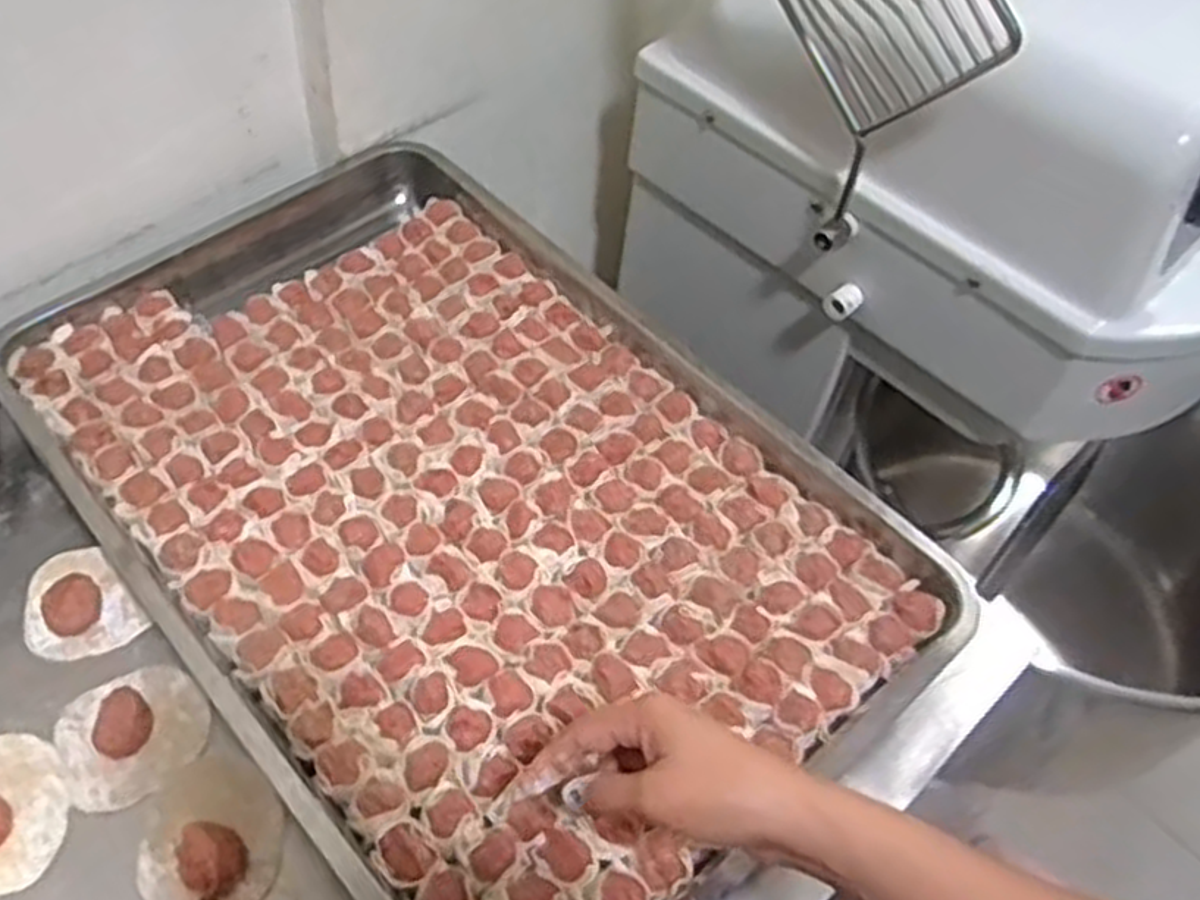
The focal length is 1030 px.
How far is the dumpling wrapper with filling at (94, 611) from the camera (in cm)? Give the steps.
Edge pixels: (23, 622), (151, 622)
Real size: about 8.0 cm
Apparent size = 151 - 23 = 128 px
Distance = focal length * real size / apparent size = 1030 * 8.0 / 128 = 64.4 cm
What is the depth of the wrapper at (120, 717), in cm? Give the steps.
Edge pixels: (62, 768), (209, 706)
Real size: about 9.2 cm
Apparent size = sqrt((209 - 62)^2 + (768 - 706)^2) = 160 px
Distance = focal length * real size / apparent size = 1030 * 9.2 / 160 = 59.2 cm
